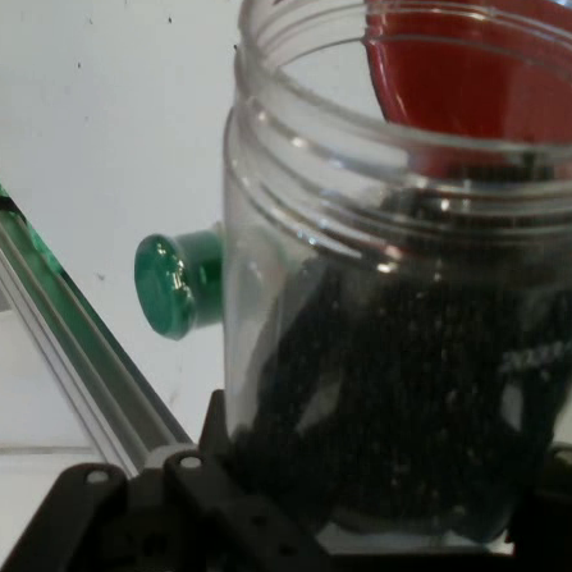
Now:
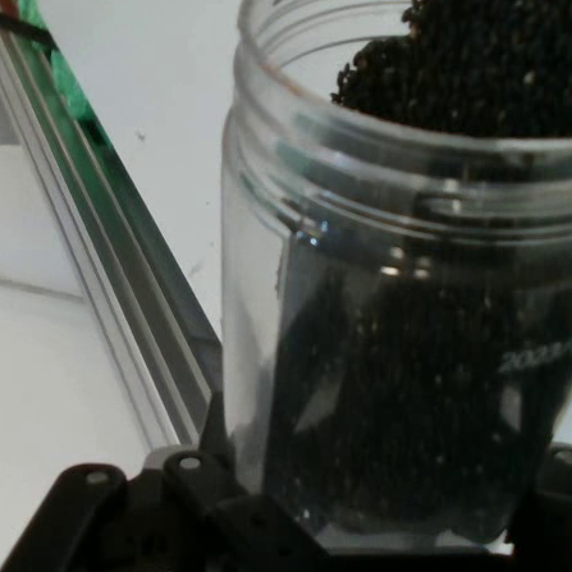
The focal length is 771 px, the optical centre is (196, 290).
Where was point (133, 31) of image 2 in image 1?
[73, 180]
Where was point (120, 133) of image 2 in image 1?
[84, 278]
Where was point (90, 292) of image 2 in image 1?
[95, 440]
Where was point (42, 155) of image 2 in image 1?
[31, 314]
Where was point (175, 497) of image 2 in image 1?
on the gripper
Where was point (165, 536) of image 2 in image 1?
moved
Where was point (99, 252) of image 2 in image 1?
[95, 398]
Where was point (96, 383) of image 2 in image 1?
hidden
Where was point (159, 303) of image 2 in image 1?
[163, 438]
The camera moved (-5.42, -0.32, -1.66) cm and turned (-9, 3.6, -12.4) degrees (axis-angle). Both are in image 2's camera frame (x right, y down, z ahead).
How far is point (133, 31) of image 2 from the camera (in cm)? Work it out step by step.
Match in image 1: (73, 180)
Lens distortion: small
Corrected for the turn = (73, 180) rotated by (9, -3.6, 12.4) degrees = (59, 20)
Shift in x = 59 - 133 = -74 px
Pixels from centre = 59 - 196 = -137 px
Depth = (focal length * move right - pixels from centre * move ahead) / shift = (771 * (-5.42) - (-137) * (-1.66)) / (-74) = (-4178.82 - 227.42) / (-74) = -4406.24 / (-74) = 59.5 cm
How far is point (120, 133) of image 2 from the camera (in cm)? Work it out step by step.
Match in image 1: (84, 278)
Lens distortion: small
Corrected for the turn = (84, 278) rotated by (9, -3.6, 12.4) degrees = (51, 126)
Shift in x = 51 - 120 = -69 px
Pixels from centre = 51 - 196 = -145 px
Depth = (focal length * move right - pixels from centre * move ahead) / shift = (771 * (-5.42) - (-145) * (-1.66)) / (-69) = (-4178.82 - 240.7) / (-69) = -4419.52 / (-69) = 64.1 cm
